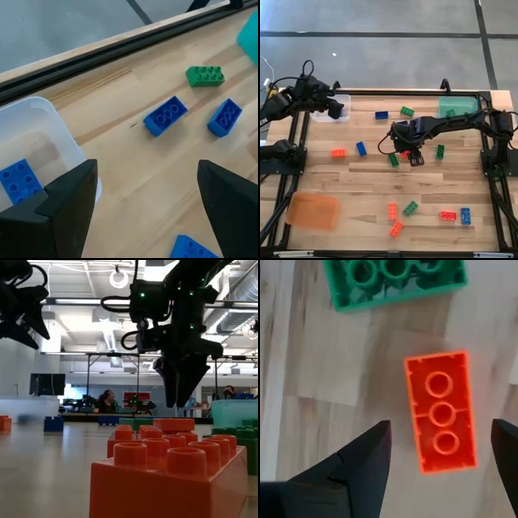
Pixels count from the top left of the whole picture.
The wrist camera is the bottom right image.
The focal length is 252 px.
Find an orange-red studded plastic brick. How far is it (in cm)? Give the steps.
Location: (437, 411)
Edges: (435, 354), (449, 471)
Apparent span = sqrt((449 - 435)**2 + (471 - 354)**2) = 118 px
Actual span ~ 6.3 cm
Distance from the camera = focal length * actual span / apparent span = 252 * 6.3 / 118 = 13.5 cm
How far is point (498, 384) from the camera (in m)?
0.150
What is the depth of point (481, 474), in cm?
16.1
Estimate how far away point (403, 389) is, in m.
0.149
